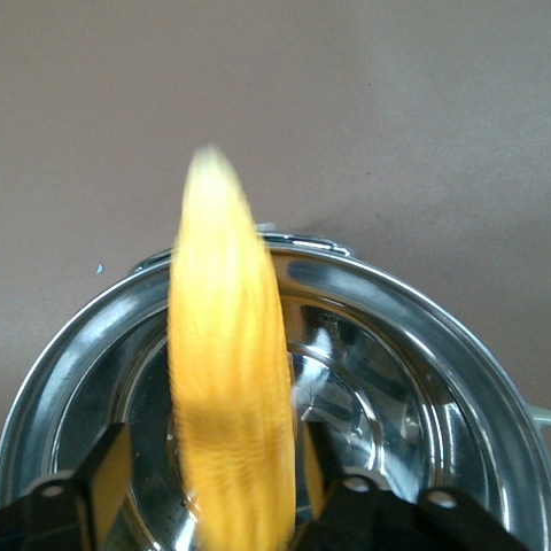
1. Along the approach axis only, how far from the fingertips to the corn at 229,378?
1.2 cm
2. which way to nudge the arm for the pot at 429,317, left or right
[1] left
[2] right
2
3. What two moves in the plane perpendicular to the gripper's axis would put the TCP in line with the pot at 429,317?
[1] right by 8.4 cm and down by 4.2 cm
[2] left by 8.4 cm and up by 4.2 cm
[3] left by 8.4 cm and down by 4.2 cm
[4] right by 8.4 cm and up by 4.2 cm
4
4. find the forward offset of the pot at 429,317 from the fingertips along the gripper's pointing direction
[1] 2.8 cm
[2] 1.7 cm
2
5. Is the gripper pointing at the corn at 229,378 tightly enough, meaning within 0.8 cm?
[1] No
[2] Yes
1
